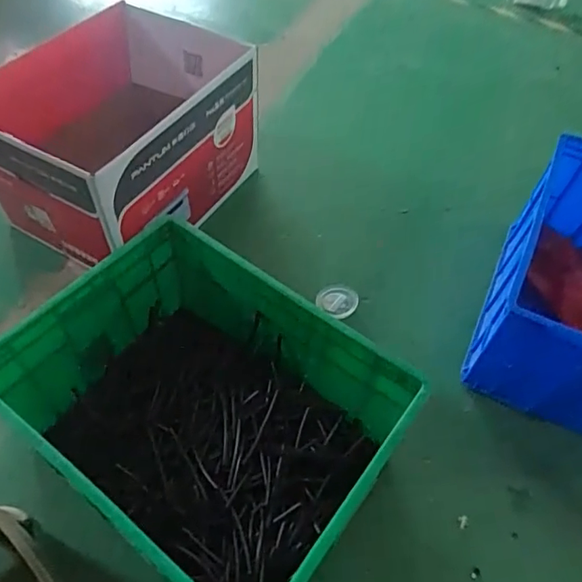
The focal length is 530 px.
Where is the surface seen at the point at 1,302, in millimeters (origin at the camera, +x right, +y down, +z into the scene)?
(-681, 26, 1246)

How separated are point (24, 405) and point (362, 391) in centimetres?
53.9

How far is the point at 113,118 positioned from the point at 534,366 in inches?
45.52

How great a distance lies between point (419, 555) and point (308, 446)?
0.845 ft

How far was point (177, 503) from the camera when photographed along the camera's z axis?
821 millimetres

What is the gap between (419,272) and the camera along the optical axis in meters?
1.296

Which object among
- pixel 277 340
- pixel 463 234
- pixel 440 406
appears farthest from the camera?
pixel 463 234

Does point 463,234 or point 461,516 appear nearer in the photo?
point 461,516

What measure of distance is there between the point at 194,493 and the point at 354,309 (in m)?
0.488

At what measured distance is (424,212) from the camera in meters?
1.301

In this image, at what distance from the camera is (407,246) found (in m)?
1.311

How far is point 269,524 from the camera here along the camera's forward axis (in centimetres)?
81.0

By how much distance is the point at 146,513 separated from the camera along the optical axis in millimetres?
813

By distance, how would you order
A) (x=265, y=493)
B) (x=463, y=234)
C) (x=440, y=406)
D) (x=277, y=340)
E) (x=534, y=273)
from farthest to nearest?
(x=463, y=234) > (x=534, y=273) > (x=440, y=406) > (x=277, y=340) > (x=265, y=493)

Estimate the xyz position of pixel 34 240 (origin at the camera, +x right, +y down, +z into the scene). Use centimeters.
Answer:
(-58.4, -11.5, 120.6)

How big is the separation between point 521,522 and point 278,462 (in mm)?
428

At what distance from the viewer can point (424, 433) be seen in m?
1.004

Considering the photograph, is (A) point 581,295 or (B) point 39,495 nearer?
(B) point 39,495

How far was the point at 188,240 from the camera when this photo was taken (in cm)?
90.7

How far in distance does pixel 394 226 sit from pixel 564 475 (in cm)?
65.8

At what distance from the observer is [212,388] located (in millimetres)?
930

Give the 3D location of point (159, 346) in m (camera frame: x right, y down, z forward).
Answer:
(-0.247, 0.103, 0.995)

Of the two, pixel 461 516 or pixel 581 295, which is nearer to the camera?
pixel 461 516
